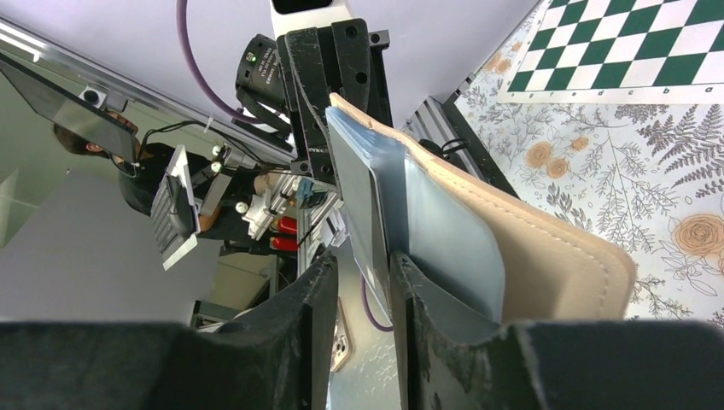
Input: Say how far the surface at (658, 257) is from the surface at (556, 382). Round it. Reply in plain English.
Output: Roughly 16 inches in a straight line.
Input: Judge whether the surface at (205, 287) lies more than 40 inches away from the camera.
Output: Yes
Input: Say the depth of the surface at (658, 257). Round it. Reply in plain English.
Output: About 14 inches from the camera.
Input: In the actual world, the surface at (562, 198) is how far from the surface at (23, 130)? Round it. Reply in plain English.
Output: approx 123 inches
